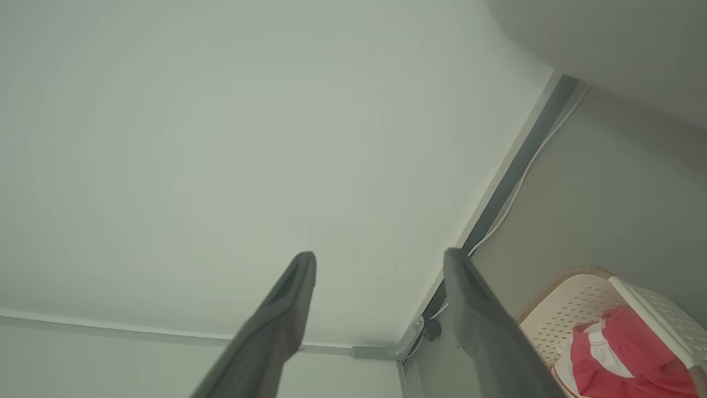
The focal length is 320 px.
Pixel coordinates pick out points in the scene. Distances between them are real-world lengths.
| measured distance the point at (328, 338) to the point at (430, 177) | 0.641 m |
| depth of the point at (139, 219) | 0.745 m |
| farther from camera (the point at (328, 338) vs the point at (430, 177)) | the point at (328, 338) |
